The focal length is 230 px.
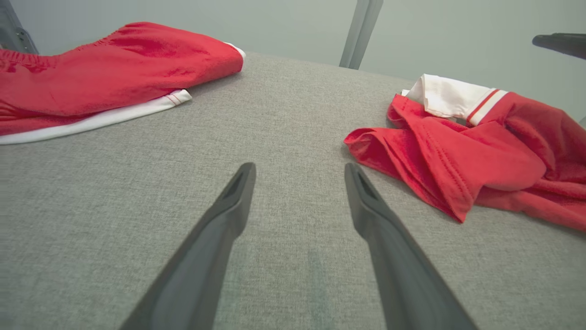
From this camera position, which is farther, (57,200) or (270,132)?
(270,132)

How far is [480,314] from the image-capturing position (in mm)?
132

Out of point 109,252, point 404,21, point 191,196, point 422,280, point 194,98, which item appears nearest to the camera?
point 422,280

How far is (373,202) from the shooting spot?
8.5 centimetres

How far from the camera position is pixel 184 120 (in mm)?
202

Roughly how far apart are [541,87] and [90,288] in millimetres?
1206

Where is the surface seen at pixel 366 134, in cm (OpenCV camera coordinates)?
(6.2, -2.1, 19.2)

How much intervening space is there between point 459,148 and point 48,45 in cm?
98.7

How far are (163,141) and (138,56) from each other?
105 millimetres

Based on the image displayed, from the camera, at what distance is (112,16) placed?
1.835ft

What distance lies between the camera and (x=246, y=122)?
214mm

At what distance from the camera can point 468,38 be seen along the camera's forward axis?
0.633 meters

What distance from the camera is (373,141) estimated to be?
188 mm

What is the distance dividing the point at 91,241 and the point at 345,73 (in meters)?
0.347

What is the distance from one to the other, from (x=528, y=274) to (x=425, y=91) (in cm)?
20.4

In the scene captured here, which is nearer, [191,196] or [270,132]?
[191,196]

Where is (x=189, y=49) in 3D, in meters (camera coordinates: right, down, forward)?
(-0.107, -0.112, 0.230)

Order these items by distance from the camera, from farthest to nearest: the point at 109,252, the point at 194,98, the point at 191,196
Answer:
1. the point at 194,98
2. the point at 191,196
3. the point at 109,252

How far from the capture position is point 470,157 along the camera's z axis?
0.182m

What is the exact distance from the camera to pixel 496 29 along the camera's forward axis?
2.009 ft

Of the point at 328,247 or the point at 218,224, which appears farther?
the point at 328,247

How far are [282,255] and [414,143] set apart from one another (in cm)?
14.4

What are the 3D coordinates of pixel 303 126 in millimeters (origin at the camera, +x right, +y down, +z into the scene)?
(11, -31, 224)
